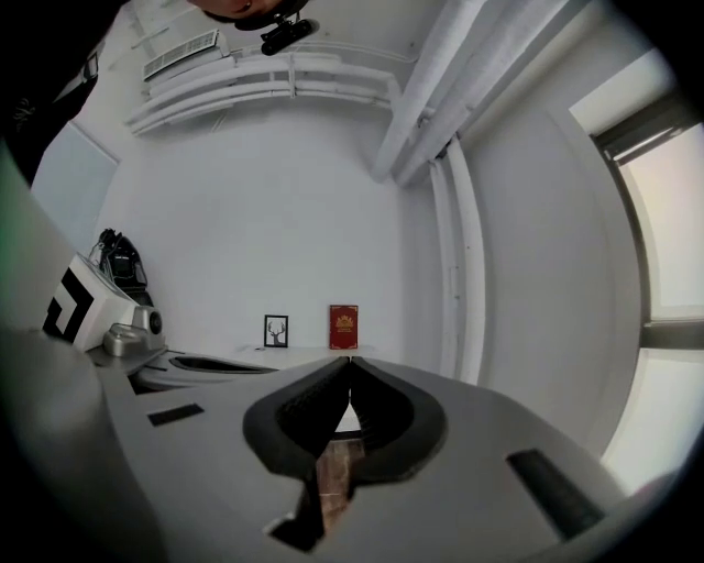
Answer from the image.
Of the surface at <341, 227> and the surface at <472, 209>, the more distant from the viewpoint is the surface at <341, 227>.
The estimated depth of the surface at <261, 345> from the camera is 926 millimetres.
Of the pair the surface at <234, 252> and the surface at <435, 257>, the one farther out is the surface at <435, 257>.
The picture puts the surface at <428, 276> at a depth of 1158 millimetres.
Along the camera's viewing axis, the surface at <288, 334> is 972 millimetres out.
Straight-line distance, the surface at <261, 345> to the surface at <341, 227>: 937 millimetres.
